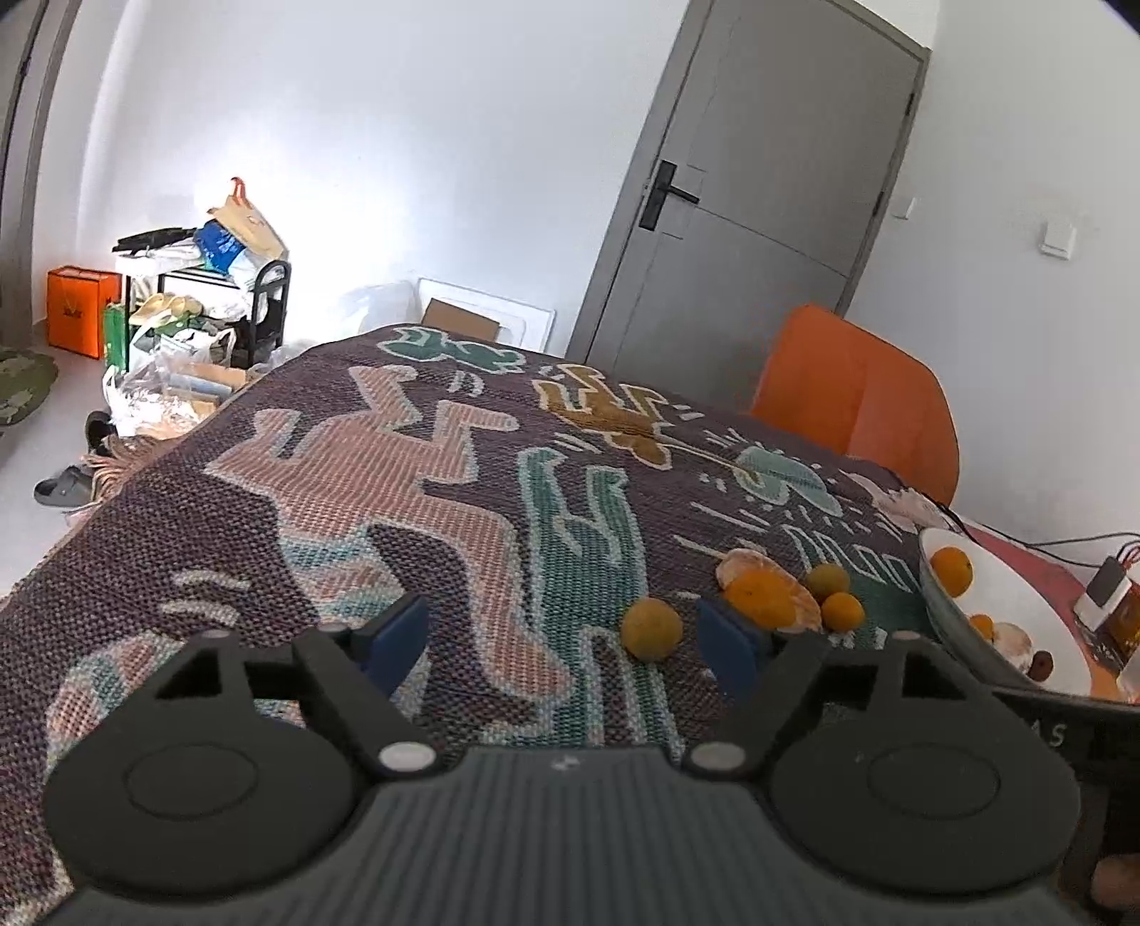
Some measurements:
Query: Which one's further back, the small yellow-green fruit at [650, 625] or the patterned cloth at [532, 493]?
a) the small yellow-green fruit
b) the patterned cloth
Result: b
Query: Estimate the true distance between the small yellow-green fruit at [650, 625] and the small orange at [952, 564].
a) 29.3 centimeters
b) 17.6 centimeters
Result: a
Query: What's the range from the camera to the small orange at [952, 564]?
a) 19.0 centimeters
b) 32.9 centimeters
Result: b
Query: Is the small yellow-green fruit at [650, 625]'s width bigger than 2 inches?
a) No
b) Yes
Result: a
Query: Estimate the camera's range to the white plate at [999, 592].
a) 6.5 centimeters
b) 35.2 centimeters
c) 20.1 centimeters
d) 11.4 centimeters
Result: b
